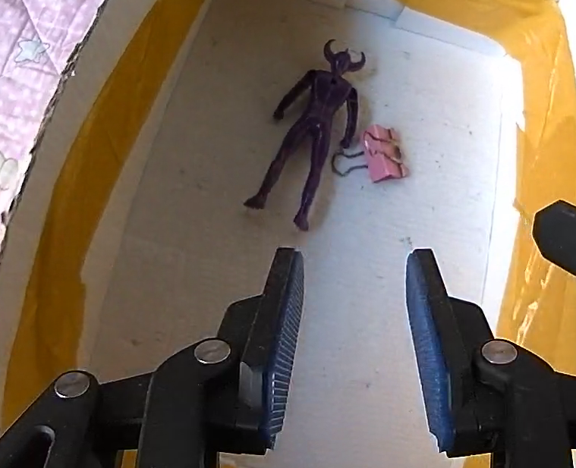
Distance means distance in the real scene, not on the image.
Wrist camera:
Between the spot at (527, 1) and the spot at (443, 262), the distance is 17.2 cm.
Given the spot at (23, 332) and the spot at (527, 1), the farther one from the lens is the spot at (527, 1).
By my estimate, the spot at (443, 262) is 27.4 cm from the camera.
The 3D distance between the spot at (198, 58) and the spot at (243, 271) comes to 13.7 cm.
